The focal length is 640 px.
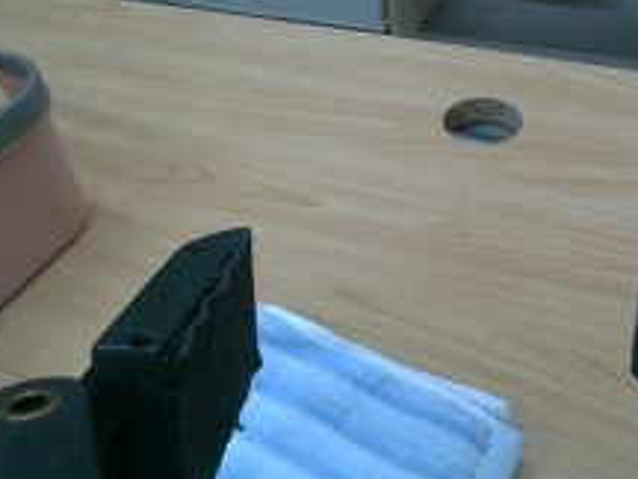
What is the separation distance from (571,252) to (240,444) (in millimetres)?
177

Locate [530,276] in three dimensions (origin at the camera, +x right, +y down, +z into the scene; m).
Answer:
(0.101, 0.017, 0.295)

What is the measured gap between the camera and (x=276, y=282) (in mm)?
317

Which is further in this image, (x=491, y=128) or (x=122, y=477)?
(x=491, y=128)

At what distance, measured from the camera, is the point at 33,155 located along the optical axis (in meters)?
0.32

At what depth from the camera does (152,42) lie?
51.5 cm

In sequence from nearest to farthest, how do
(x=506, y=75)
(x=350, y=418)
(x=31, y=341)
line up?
1. (x=350, y=418)
2. (x=31, y=341)
3. (x=506, y=75)

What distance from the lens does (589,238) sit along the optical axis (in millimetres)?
306

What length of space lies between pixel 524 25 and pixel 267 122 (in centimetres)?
137.3

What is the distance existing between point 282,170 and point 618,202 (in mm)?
188

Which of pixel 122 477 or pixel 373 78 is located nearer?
pixel 122 477

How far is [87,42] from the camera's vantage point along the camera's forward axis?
529mm

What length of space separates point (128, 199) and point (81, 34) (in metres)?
0.23

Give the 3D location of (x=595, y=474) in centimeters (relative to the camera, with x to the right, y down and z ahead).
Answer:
(10.2, 8.7, 22.6)

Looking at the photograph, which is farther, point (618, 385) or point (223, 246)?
point (618, 385)

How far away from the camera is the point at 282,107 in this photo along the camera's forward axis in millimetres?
426

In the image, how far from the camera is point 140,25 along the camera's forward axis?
0.54 metres

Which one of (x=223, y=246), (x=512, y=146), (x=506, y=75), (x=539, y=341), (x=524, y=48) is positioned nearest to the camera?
(x=223, y=246)

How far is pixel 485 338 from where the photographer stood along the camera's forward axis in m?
0.28

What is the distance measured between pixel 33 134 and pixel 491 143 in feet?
0.79

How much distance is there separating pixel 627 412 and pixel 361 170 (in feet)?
0.63

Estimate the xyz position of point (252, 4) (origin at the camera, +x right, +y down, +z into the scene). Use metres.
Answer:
(-0.159, -0.583, 1.609)

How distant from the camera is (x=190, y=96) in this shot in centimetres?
45.1
